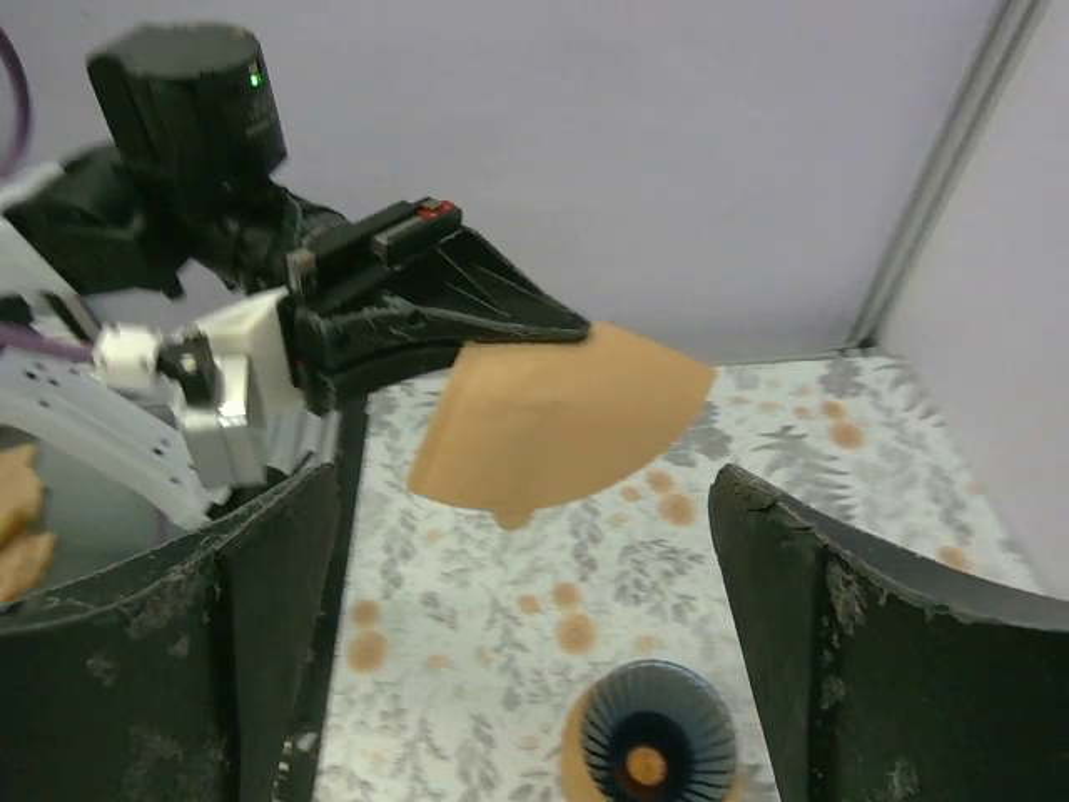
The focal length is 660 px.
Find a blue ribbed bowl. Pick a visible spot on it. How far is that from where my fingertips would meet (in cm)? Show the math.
Where the fingertips would meet: at (522, 480), depth ~ 14.9 cm
Blue ribbed bowl: at (655, 705), depth ~ 44.4 cm
Ahead = object depth - fingertip depth = 44.4 - 14.9 = 29.5 cm
Right of the fingertips ~ 8.7 cm
Down from the fingertips ~ 18.9 cm
Straight-line distance = sqrt(ahead**2 + right**2 + down**2) = sqrt(29.5**2 + 8.7**2 + 18.9**2) = 36.1 cm
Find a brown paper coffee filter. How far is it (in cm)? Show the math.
Location: (540, 426)
Opposite edges: (450, 382), (646, 463)
Span in the image = sqrt((646 - 450)**2 + (463 - 382)**2) = 212 px
Physical span ~ 9.0 cm
Distance from the camera = focal length * physical span / span in the image = 660 * 9.0 / 212 = 28.0 cm
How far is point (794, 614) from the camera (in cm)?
10.3
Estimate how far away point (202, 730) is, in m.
0.087
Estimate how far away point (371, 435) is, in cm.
80.9
